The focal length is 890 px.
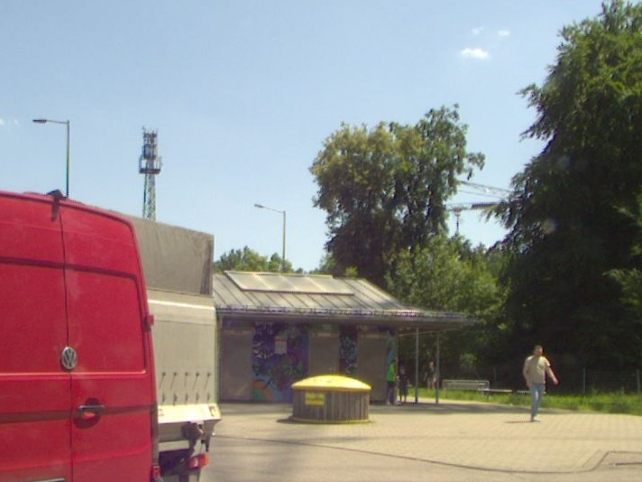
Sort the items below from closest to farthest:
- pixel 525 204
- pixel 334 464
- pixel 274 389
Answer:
pixel 334 464 → pixel 274 389 → pixel 525 204

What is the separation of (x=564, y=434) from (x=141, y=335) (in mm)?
15245

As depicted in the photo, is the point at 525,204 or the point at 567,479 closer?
the point at 567,479

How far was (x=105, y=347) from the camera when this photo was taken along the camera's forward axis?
18.5ft

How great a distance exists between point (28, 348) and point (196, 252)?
429cm

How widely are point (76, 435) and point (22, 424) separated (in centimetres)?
42

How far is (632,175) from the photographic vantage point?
5404 centimetres

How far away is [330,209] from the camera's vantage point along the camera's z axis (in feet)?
229

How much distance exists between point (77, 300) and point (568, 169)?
175ft

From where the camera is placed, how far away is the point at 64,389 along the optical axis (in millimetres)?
5259

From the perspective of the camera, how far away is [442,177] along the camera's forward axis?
6572 cm

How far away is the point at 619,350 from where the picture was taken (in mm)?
50578

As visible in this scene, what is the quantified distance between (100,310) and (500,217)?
168 feet

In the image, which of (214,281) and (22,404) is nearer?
(22,404)

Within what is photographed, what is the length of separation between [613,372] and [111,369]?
161 ft

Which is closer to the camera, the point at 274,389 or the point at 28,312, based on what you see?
the point at 28,312

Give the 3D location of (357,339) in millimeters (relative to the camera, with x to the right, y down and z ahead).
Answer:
(1202, 3238, 30434)

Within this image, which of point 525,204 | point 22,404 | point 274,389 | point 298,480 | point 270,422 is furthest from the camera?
point 525,204

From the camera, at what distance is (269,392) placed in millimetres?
29178

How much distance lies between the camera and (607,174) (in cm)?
5543

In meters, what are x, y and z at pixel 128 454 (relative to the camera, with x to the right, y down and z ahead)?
(-1.28, 1.36, 5.71)

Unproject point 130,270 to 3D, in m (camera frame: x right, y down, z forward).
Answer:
(-1.32, 0.19, 6.01)

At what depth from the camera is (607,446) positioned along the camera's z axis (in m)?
17.0
